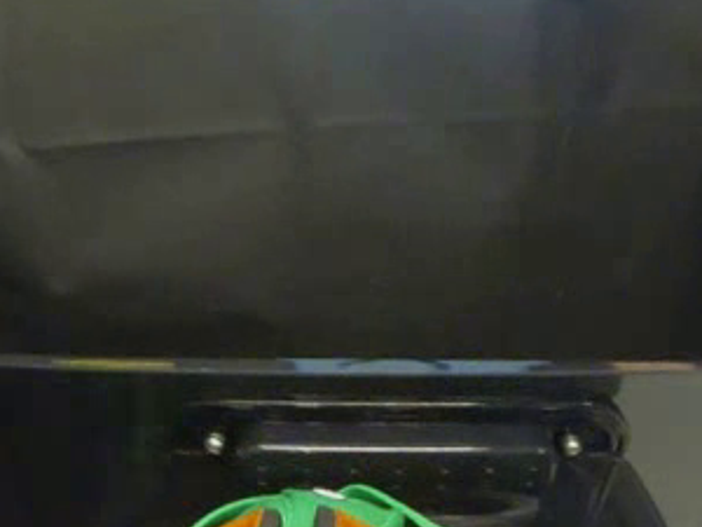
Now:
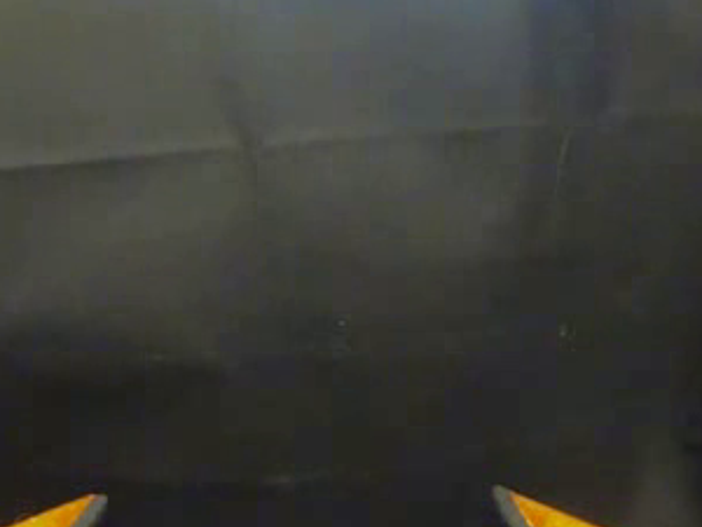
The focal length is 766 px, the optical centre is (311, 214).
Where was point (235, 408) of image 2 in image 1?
[278, 352]
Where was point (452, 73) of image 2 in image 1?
[473, 69]
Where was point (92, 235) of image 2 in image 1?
[160, 203]
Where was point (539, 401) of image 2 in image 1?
[541, 353]
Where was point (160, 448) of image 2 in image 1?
[218, 387]
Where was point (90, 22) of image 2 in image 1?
[160, 20]
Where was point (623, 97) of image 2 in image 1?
[622, 91]
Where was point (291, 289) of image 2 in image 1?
[330, 251]
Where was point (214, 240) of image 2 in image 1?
[265, 208]
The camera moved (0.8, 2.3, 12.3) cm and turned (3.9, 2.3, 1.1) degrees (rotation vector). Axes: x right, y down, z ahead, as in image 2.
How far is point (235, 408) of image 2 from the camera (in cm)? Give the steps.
Match in image 1: (278, 352)
Lens distortion: too large to triangulate
Depth ≈ 75.2 cm
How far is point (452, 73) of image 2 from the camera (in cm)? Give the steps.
Match in image 1: (473, 69)
Lens distortion: too large to triangulate
Depth ≈ 68.8 cm
